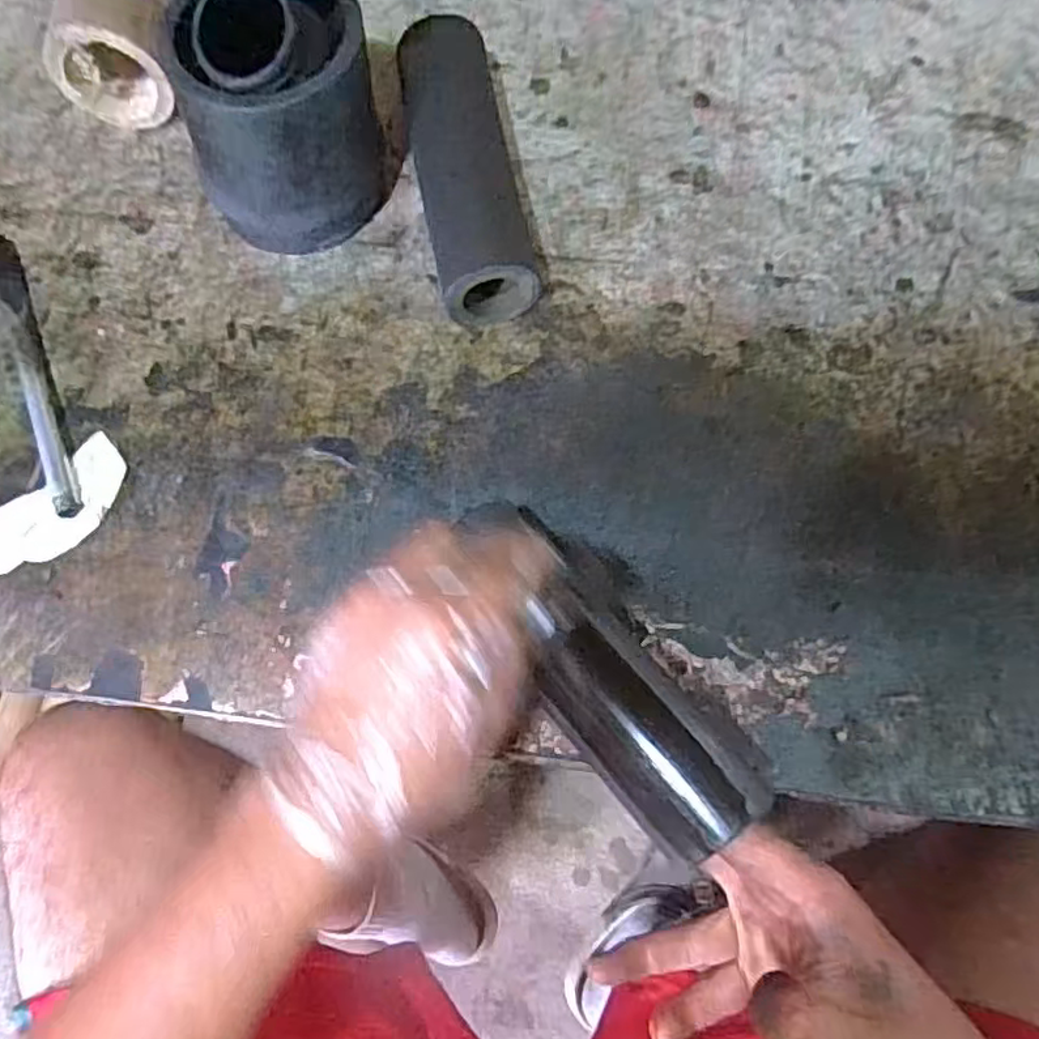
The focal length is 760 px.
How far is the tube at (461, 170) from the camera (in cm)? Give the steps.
Opposite edges: (426, 16), (502, 322)
Real size: about 18.2 cm
Apparent size = sqrt((502 - 426)^2 + (322 - 16)^2) = 315 px
Depth = focal length * real size / apparent size = 760 * 18.2 / 315 = 43.9 cm
